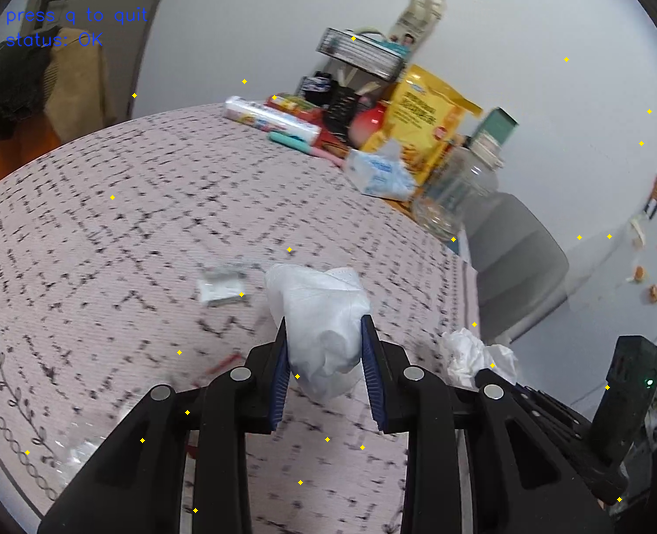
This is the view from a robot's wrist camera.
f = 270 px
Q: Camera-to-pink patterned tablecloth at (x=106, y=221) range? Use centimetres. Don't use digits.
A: twenty centimetres
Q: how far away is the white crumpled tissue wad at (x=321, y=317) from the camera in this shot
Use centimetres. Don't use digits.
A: twelve centimetres
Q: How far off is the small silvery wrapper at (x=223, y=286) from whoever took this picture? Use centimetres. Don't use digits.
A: twenty-two centimetres
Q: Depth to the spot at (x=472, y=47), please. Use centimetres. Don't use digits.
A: fifty-seven centimetres
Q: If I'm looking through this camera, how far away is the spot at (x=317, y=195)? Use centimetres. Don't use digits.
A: forty-one centimetres
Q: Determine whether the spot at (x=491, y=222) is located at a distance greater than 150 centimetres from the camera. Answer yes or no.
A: no
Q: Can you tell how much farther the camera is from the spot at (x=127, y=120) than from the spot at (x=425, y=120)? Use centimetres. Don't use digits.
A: sixty-eight centimetres
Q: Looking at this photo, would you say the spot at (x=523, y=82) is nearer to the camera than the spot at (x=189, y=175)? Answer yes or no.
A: no
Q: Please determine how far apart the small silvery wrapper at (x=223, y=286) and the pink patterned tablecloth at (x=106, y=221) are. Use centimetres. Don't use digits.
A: fifteen centimetres
